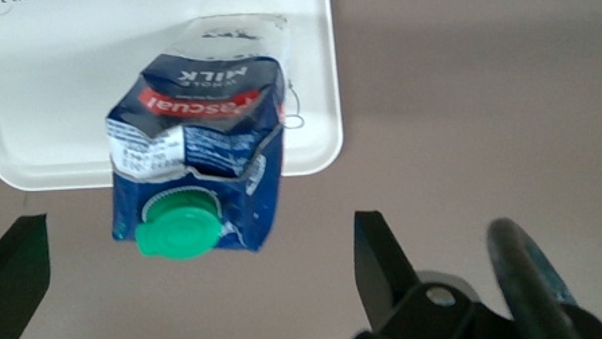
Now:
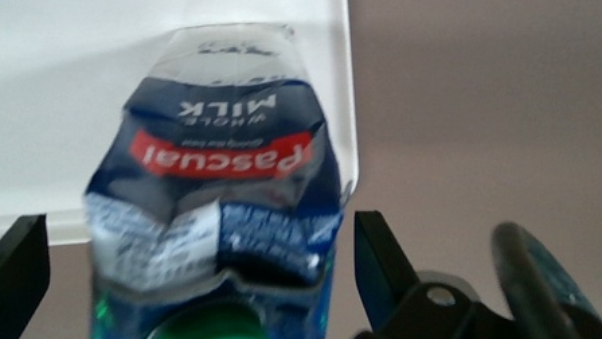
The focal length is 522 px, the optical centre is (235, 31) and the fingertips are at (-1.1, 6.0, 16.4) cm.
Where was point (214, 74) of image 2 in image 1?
[209, 52]
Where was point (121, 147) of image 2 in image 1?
[133, 95]
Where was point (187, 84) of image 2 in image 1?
[189, 59]
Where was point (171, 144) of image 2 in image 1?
[168, 97]
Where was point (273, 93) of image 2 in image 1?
[246, 66]
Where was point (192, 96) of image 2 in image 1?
[191, 67]
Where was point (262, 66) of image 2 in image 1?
[245, 47]
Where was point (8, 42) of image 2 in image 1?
[67, 28]
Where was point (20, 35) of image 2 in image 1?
[76, 23]
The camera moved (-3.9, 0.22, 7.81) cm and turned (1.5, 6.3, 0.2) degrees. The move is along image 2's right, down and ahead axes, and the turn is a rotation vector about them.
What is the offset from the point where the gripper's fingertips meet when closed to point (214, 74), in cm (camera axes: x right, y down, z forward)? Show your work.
Same point in image 1: (209, 52)
Lens distortion: small
Without the rotation = (209, 52) rotated by (-1.5, -6.3, -0.2) degrees = (151, 66)
Shift in x = 151 - 214 = -63 px
Pixels from centre = 151 - 235 = -84 px
Depth = (focal length * move right - pixels from centre * move ahead) / shift = (522 * (-3.9) - (-84) * 7.81) / (-63) = (-2035.8 - (-656.04)) / (-63) = -1379.76 / (-63) = 21.9 cm
Right of the camera = (x - centre x) * depth / focal length = (214 - 235) * 21.9 / 522 = -0.9 cm
Down from the camera = (y - centre y) * depth / focal length = (74 - 31) * 21.9 / 522 = 1.8 cm
Offset = (right, down, depth) - fingertips = (-0.9, 1.8, 21.9) - (-1.1, 6.0, 16.4) = (0.2, -4.2, 5.5) cm
If I closed now, would that point be between the fingertips? no
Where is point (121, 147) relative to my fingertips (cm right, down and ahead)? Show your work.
Same point in image 1: (133, 95)
Lens distortion: small
Without the rotation = (133, 95) rotated by (-1.5, -6.3, -0.2) degrees = (72, 111)
Shift in x = 72 - 121 = -49 px
Pixels from centre = 72 - 235 = -163 px
Depth = (focal length * move right - pixels from centre * move ahead) / shift = (522 * (-3.9) - (-163) * 7.81) / (-49) = (-2035.8 - (-1273.03)) / (-49) = -762.77 / (-49) = 15.6 cm
Right of the camera = (x - centre x) * depth / focal length = (121 - 235) * 15.6 / 522 = -3.4 cm
Down from the camera = (y - centre y) * depth / focal length = (147 - 31) * 15.6 / 522 = 3.5 cm
Offset = (right, down, depth) - fingertips = (-3.4, 3.5, 15.6) - (-1.1, 6.0, 16.4) = (-2.3, -2.5, -0.8) cm
If I closed now, would that point be between the fingertips? no
